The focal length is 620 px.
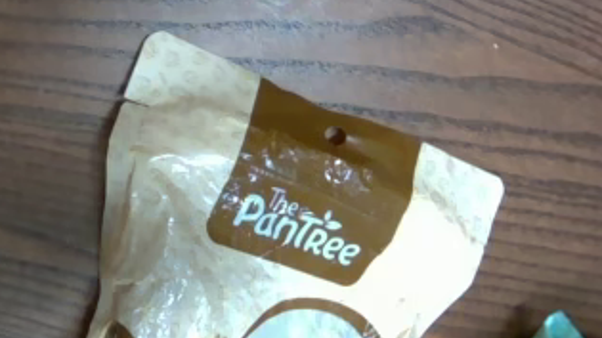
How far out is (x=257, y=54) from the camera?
0.229 m

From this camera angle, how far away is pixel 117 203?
0.203m

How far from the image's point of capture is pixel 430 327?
27.7 cm

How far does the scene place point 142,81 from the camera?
0.211 m

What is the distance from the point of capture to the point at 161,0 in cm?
21.5

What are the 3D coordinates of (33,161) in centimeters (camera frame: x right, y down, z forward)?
(-9.5, -0.3, 21.0)

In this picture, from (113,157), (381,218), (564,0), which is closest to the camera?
(113,157)

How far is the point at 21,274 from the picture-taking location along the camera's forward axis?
0.708 feet

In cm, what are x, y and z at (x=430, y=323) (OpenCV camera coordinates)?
(5.5, 6.7, 27.5)

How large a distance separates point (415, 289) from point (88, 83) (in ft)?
0.489

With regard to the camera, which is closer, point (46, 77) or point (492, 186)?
point (46, 77)

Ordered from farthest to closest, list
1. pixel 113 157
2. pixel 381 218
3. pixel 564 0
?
pixel 564 0
pixel 381 218
pixel 113 157

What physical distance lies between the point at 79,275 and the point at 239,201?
0.069 m

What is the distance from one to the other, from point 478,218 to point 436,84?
0.185 feet

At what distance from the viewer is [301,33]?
0.234 metres

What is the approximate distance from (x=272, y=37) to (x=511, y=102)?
0.102 meters

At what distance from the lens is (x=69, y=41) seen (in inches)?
8.16

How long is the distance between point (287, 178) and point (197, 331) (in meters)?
0.062

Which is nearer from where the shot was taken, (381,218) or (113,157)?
(113,157)

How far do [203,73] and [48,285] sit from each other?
98mm

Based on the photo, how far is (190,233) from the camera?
209 mm

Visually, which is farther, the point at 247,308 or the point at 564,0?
the point at 564,0

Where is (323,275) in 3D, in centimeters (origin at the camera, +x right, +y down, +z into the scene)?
(0.8, 4.1, 23.8)
